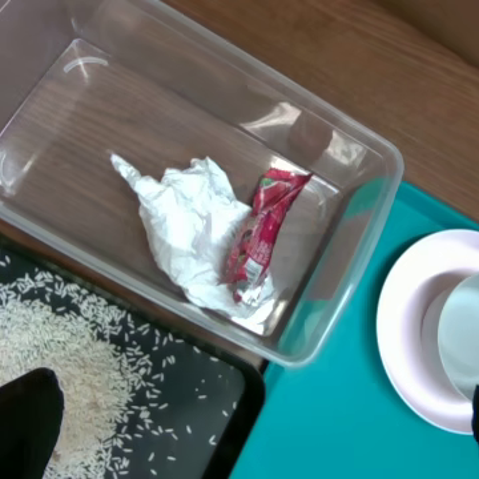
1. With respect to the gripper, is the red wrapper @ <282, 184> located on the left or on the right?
Right, no doubt.
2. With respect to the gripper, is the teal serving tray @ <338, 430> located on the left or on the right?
Right, no doubt.
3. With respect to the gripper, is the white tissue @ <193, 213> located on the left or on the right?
Left, no doubt.
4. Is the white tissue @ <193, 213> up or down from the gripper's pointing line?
Move the gripper down.
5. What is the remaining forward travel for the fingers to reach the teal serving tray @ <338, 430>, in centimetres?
About 20.0 centimetres, forward only.
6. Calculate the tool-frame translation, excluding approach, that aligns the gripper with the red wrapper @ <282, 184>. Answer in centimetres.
Move the gripper 1.0 centimetres right and 5.4 centimetres down.
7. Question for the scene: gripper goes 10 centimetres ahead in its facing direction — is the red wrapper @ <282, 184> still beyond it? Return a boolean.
True
